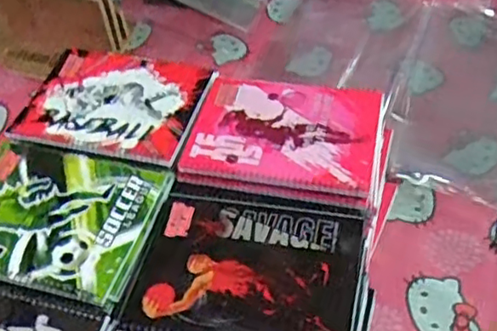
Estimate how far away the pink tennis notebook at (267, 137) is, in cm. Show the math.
Edges: (193, 122), (380, 148)
Real size ≈ 20.5 cm
Size in the image = √((380 − 193)² + (148 − 122)²) = 189 px
Focal length ≈ 620 px
Depth = focal length × real size ÷ size in the image = 620 × 20.5 ÷ 189 = 67.2 cm
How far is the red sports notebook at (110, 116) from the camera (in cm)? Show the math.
Edges: (7, 135), (214, 76)
Real size ≈ 25.0 cm
Size in the image = √((214 − 7)² + (135 − 76)²) = 215 px
Depth = focal length × real size ÷ size in the image = 620 × 25.0 ÷ 215 = 72.1 cm
